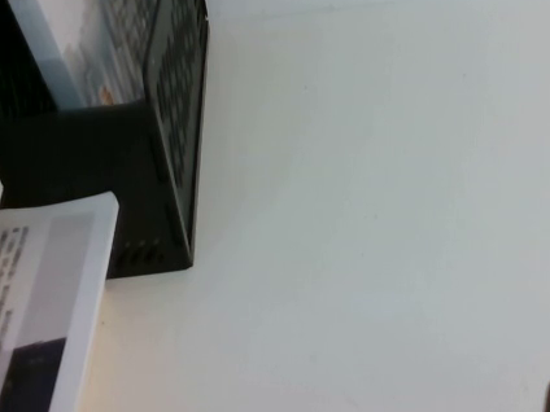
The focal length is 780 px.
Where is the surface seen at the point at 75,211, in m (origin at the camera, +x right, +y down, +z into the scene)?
(-0.085, 0.003, 0.338)

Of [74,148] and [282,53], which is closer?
[74,148]

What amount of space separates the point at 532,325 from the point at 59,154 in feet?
0.685

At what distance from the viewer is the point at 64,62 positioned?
0.351 m

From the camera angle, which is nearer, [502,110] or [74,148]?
[74,148]

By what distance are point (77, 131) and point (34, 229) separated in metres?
0.047

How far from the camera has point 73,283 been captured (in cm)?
30.5

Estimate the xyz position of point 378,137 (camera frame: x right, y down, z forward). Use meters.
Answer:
(0.058, -0.038, 0.443)

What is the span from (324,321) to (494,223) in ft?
0.335

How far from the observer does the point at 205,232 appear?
0.393 meters

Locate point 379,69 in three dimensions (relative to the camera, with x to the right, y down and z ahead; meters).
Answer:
(0.066, -0.087, 0.502)

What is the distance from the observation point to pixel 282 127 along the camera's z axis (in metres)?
0.460

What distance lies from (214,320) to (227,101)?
0.182 m

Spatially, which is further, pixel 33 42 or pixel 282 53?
pixel 282 53

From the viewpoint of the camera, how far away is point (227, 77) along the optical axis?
0.509 m

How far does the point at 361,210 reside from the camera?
15.60 inches

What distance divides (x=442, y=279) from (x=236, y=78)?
0.713 ft

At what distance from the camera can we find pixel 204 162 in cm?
43.9

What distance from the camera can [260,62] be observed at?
52.1 centimetres

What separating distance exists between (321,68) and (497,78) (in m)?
0.110

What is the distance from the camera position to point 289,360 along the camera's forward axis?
32.5 centimetres
